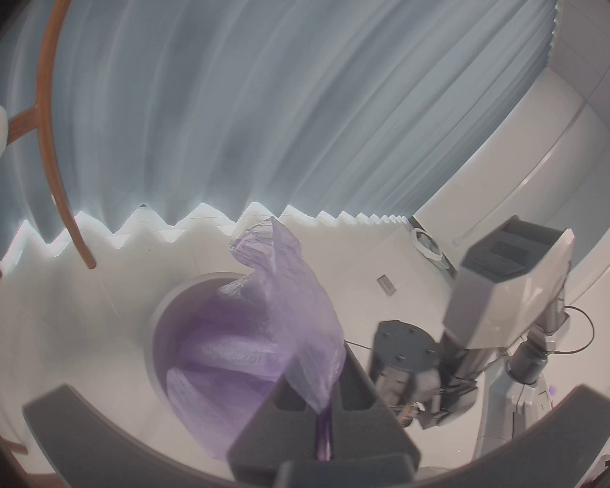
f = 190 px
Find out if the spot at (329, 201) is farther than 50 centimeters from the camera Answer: yep
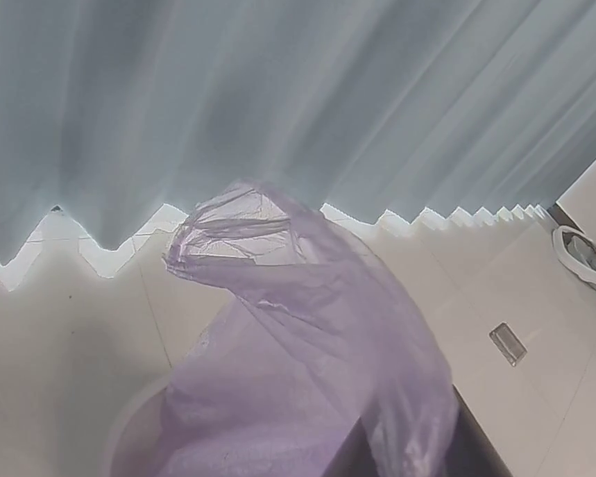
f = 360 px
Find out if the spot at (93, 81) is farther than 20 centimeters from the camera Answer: yep
